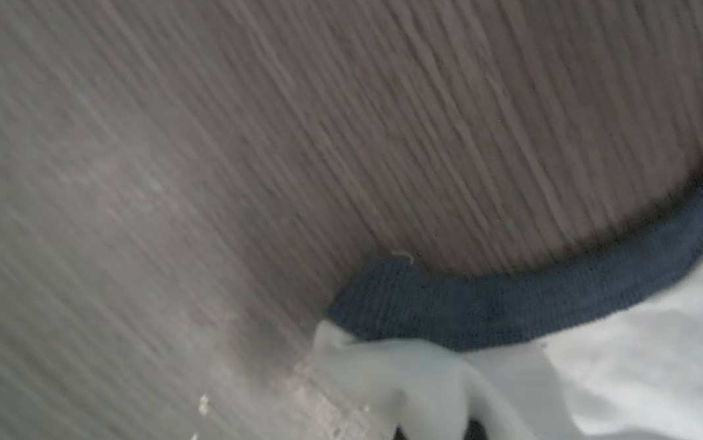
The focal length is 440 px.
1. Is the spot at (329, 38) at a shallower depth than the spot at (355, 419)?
yes
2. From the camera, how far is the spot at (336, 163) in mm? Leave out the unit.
91
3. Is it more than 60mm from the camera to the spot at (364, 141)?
yes
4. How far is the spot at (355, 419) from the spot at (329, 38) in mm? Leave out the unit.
82
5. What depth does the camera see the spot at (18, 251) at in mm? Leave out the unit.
94
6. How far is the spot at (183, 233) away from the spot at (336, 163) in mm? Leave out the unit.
33
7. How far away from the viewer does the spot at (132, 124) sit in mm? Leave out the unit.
88
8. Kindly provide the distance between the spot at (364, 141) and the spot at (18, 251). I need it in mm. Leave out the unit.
67
